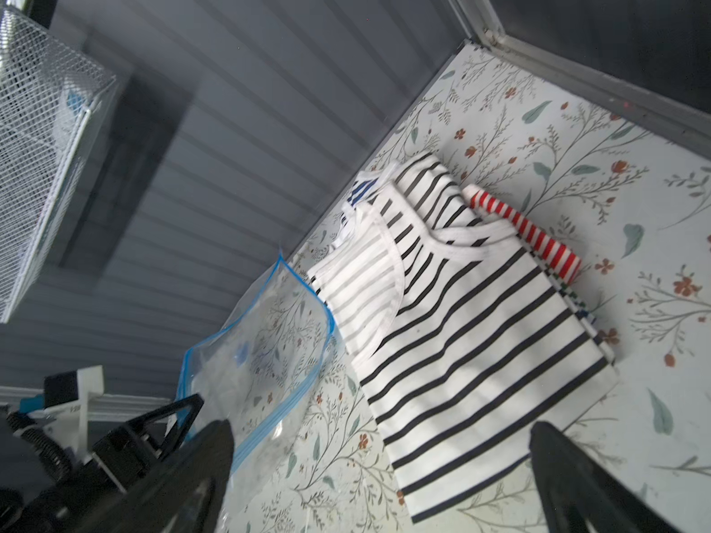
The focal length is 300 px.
The gap from the gripper tips to the black-and-white striped garment near (487, 360) is around 6.3 inches.
